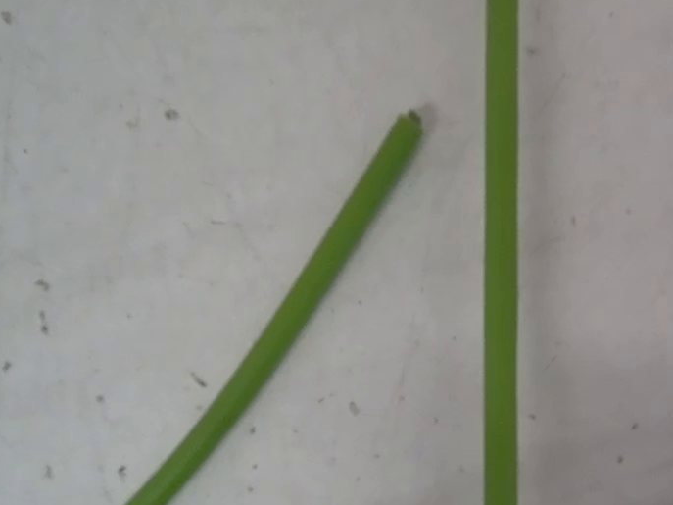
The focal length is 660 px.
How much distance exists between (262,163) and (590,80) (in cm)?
5.5

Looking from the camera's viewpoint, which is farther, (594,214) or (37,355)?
(37,355)

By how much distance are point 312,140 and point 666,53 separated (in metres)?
0.06

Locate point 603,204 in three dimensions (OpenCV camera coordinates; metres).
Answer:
(0.043, -0.008, 0.101)

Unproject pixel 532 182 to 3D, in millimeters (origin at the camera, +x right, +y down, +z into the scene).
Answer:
(32, -10, 105)

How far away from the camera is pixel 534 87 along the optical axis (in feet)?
0.35

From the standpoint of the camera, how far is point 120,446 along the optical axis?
11.6cm

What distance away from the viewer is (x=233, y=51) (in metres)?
0.12

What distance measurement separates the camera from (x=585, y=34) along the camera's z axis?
107mm

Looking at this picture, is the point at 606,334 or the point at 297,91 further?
the point at 297,91

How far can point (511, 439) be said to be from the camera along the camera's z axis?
0.326 feet

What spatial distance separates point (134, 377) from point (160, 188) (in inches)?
1.14

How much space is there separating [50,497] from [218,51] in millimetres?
73

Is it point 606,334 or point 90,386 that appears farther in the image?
point 90,386

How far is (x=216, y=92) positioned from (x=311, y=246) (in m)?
0.03

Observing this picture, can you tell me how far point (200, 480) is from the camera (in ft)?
0.37

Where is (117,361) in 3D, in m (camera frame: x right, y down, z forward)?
(-0.034, 0.018, 0.118)

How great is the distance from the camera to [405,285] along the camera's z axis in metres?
0.11

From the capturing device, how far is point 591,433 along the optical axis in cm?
9.6

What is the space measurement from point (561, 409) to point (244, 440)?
0.05m

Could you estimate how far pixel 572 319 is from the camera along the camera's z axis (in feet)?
0.33
